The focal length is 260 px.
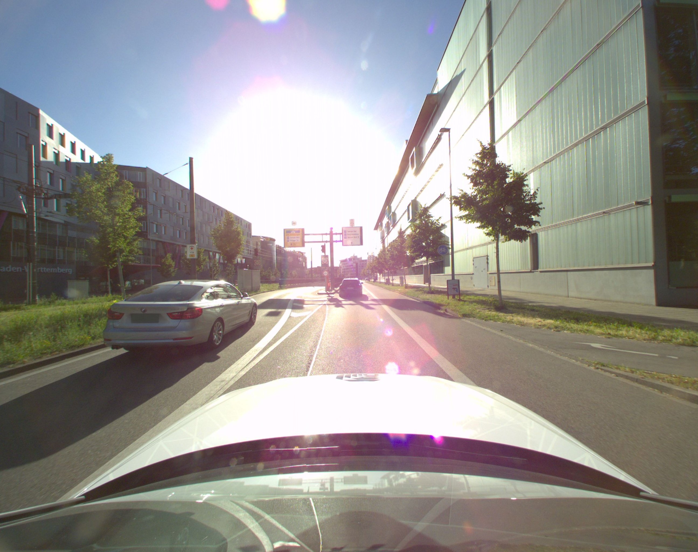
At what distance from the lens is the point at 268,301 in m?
16.3

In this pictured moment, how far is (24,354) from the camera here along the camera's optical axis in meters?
4.68

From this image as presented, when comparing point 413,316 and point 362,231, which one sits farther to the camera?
point 362,231

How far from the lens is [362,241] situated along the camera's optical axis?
31.8 metres

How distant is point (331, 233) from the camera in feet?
106

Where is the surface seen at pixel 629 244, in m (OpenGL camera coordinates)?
(10.95, 1.16, -10.39)

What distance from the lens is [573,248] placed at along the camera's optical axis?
42.7 feet

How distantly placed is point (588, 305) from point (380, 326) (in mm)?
8585

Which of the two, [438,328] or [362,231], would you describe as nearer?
[438,328]

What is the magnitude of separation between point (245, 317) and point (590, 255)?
14.9 metres

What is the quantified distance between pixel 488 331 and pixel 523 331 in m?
0.86

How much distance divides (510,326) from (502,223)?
14.1ft

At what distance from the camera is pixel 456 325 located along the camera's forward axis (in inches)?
329

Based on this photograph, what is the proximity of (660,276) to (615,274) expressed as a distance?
1367 mm

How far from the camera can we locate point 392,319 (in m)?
9.43

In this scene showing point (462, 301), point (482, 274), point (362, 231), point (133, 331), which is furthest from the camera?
point (362, 231)

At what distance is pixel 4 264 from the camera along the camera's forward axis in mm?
34929

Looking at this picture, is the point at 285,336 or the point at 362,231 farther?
the point at 362,231

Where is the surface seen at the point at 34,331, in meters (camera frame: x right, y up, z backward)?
(-6.90, -1.22, -5.64)

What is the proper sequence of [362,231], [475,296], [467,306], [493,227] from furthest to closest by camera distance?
[362,231] → [475,296] → [467,306] → [493,227]

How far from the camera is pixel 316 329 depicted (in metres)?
7.87

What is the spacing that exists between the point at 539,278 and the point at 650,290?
5.74m

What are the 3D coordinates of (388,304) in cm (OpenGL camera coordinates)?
(187, -162, -1408)
